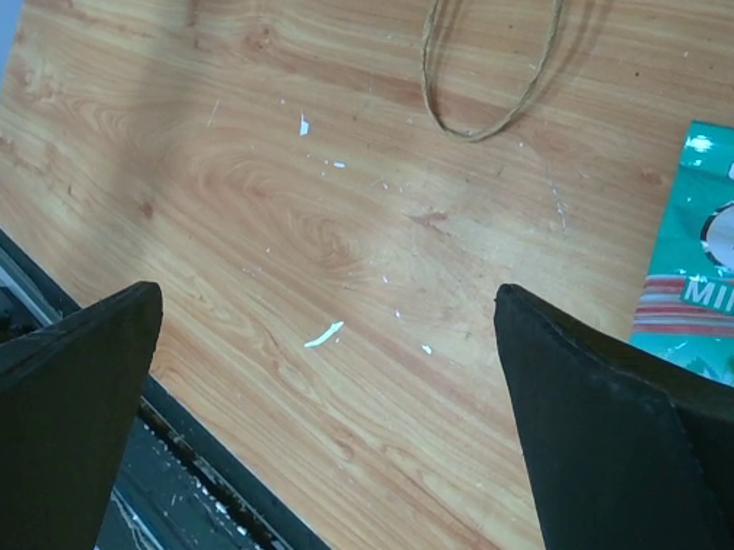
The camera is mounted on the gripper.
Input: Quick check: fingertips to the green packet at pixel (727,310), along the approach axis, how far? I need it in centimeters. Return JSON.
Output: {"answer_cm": 3.1}
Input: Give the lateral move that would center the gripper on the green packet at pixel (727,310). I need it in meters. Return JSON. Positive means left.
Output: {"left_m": -0.150}
